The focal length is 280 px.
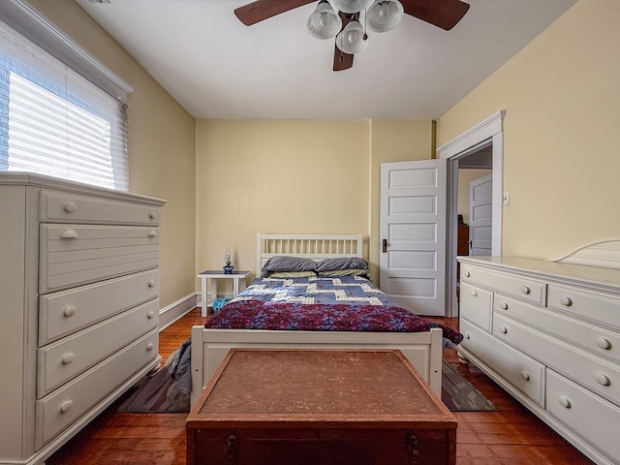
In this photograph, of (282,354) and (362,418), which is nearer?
(362,418)

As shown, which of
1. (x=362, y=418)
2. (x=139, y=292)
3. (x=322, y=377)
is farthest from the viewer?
(x=139, y=292)

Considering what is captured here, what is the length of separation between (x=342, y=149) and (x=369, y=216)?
3.07ft

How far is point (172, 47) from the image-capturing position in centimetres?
225

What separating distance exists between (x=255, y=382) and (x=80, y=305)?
92cm

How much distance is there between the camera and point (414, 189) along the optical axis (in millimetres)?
3402

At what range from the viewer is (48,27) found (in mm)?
1622

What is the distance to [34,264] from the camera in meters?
1.11

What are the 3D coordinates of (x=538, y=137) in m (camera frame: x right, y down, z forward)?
(1.66, -0.69, 2.06)

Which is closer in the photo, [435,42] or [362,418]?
[362,418]

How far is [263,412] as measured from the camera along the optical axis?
881mm

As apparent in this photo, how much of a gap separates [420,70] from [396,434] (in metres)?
2.73

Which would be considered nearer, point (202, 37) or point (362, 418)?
point (362, 418)

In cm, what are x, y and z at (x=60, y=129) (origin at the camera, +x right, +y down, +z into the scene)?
(-156, -64, 177)

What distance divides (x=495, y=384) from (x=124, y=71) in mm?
3676

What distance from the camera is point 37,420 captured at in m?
1.11

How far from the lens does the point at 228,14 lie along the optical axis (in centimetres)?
189

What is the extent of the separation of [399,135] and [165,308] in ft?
11.1

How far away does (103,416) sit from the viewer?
1566mm

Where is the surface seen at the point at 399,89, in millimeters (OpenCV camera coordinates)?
(902, -1438, 2854)

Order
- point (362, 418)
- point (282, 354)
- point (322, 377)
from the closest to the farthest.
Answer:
1. point (362, 418)
2. point (322, 377)
3. point (282, 354)

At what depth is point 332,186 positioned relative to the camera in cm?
370

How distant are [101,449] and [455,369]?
87.8 inches
